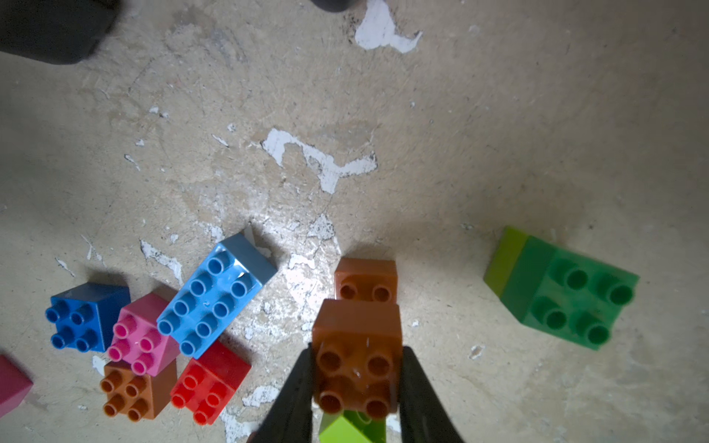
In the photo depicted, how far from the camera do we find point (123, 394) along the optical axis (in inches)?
6.10

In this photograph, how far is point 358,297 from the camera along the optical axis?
0.414 ft

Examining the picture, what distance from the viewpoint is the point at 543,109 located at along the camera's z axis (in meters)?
0.119

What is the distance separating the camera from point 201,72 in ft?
0.435

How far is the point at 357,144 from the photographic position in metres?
0.131

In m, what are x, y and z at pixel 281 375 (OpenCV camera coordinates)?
(-0.047, 0.094, 0.163)

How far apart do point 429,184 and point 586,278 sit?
7.1cm

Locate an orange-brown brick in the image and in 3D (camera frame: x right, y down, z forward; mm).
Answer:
[356, 330], at (1, 36, 87)

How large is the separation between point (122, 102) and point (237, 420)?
20.2 centimetres

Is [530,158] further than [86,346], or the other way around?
[86,346]

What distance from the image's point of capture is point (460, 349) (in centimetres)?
14.6

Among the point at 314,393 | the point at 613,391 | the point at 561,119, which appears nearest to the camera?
the point at 314,393

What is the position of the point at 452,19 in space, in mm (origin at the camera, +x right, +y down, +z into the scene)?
(46, -87, 116)

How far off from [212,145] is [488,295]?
0.172 m

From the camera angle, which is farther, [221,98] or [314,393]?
[221,98]

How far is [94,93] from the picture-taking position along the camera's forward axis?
14.1cm

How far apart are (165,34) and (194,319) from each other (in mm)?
144

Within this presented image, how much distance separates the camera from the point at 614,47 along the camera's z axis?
0.111 m
